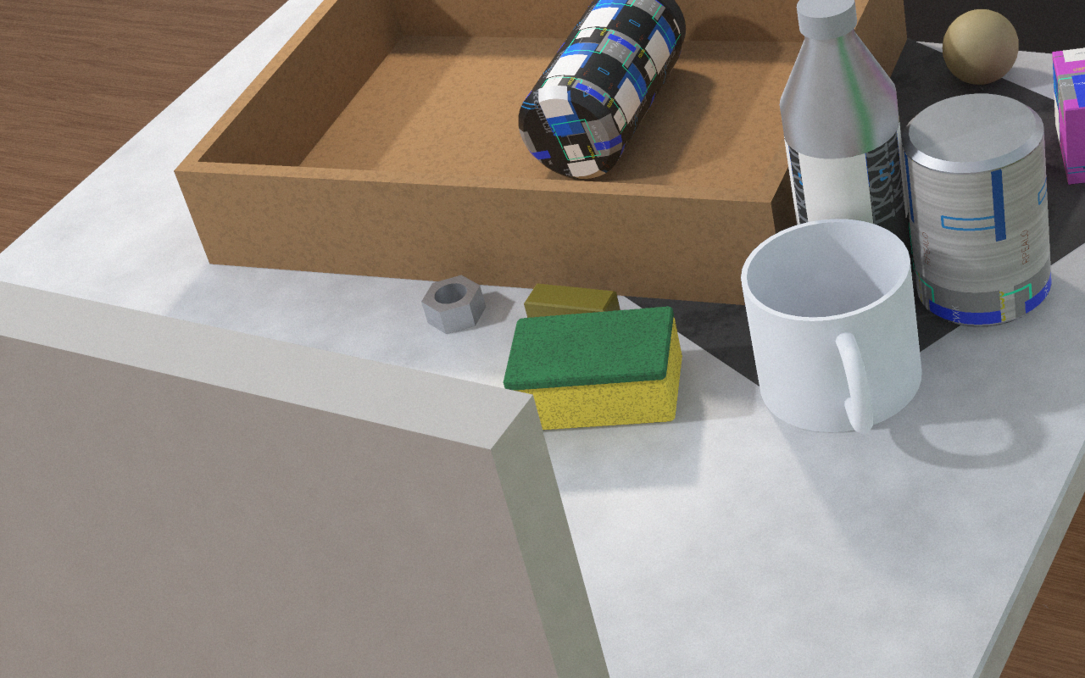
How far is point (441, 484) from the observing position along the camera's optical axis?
0.451m

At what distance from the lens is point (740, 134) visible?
1.238 meters

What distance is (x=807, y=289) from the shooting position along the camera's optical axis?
3.423ft

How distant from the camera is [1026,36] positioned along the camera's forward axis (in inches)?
64.29

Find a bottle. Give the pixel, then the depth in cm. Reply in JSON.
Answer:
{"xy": [843, 127], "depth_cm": 98.4}

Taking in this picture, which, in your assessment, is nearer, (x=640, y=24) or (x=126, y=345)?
(x=126, y=345)

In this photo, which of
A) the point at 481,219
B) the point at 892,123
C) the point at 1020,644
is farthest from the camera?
the point at 1020,644

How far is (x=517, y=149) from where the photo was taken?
1.280 metres

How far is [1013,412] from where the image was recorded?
0.983m

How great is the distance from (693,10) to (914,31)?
425 mm

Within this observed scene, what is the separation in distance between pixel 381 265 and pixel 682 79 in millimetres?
267

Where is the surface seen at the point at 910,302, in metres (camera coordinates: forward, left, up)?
(0.979, -0.192, 0.019)

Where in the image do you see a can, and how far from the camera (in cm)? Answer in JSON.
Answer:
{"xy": [978, 208], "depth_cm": 98.7}

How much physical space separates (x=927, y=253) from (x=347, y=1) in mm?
527

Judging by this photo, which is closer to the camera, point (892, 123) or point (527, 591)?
point (527, 591)

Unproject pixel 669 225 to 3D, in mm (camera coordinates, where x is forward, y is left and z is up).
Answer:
(1082, -73, 65)

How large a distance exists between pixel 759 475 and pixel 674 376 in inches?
3.33

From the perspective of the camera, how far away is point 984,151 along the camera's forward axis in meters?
0.979

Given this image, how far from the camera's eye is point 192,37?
2.902 meters
